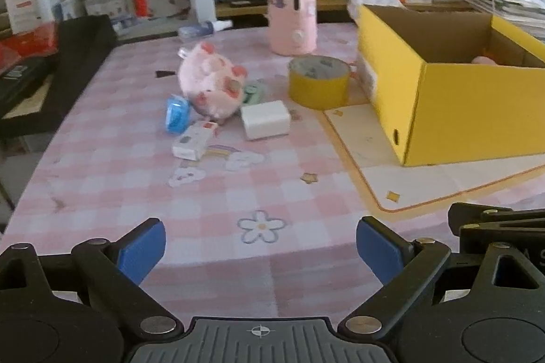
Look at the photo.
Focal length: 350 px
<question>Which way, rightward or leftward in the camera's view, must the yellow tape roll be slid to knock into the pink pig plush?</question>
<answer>leftward</answer>
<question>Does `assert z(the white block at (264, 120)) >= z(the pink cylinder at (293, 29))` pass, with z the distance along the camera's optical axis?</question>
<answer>no</answer>
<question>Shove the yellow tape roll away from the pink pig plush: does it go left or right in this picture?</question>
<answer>right</answer>
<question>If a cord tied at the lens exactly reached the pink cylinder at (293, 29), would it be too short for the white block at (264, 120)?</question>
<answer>no</answer>
